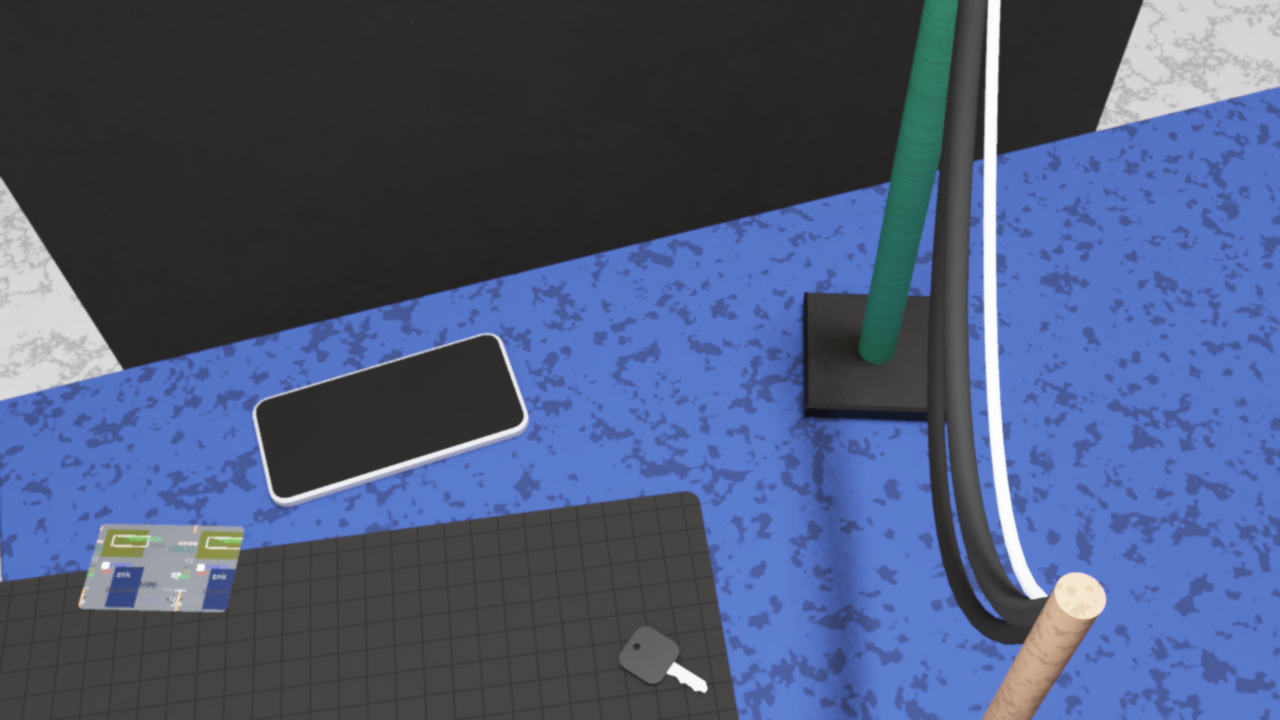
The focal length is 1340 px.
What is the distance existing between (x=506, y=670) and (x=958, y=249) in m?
0.350

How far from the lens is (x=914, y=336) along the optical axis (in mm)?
838

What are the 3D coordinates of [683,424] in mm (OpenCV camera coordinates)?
(27, 40, 824)

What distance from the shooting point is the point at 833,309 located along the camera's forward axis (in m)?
0.851

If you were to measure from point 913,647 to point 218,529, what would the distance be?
407 mm

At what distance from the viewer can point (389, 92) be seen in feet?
3.458

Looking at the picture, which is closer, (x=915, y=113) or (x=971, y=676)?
(x=915, y=113)

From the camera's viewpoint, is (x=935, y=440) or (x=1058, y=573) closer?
(x=935, y=440)

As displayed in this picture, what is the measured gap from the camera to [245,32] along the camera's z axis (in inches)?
38.16

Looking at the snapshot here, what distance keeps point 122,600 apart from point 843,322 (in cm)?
46.1

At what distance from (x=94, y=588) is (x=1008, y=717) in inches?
21.85

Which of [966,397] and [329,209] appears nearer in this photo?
[966,397]

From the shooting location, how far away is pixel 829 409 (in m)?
0.813

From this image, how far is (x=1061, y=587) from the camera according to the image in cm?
35.9

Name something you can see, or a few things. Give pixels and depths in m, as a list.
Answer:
- card (162, 568): 0.778 m
- key (656, 660): 0.737 m

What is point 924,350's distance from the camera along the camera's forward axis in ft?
2.729

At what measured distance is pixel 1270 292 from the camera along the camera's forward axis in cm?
86.7

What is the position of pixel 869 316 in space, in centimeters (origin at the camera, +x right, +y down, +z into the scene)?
(13.6, -2.6, 79.5)
